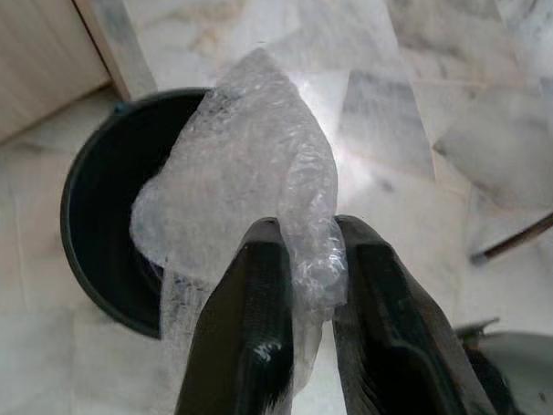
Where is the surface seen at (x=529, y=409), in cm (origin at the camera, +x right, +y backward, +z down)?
(17.8, -26.4, 14.2)

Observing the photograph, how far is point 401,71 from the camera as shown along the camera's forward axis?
824 millimetres

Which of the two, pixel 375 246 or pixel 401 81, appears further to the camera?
pixel 401 81

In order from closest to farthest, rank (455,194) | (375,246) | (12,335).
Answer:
(375,246) < (12,335) < (455,194)

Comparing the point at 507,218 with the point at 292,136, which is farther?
the point at 507,218

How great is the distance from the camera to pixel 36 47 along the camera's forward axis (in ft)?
1.651

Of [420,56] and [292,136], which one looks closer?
[292,136]

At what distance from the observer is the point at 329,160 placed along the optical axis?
0.103 meters

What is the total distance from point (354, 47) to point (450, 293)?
1.820 feet

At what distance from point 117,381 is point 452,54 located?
0.954 m

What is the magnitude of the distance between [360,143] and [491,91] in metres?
0.362

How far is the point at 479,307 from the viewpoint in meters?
0.742

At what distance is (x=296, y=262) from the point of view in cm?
7.6

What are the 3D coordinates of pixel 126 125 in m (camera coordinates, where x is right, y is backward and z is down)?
(-0.178, -0.441, -0.098)

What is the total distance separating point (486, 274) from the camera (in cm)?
76.6

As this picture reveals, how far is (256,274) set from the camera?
0.066 meters

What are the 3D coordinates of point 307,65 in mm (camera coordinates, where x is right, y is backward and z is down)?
(67, -790, -304)

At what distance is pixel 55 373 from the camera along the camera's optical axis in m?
0.591

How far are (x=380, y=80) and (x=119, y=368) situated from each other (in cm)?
74.9

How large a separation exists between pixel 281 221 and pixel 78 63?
2.087 ft

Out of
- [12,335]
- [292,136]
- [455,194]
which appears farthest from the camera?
[455,194]

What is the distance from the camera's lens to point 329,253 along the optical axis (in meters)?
0.075

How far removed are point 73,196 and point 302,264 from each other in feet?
1.247
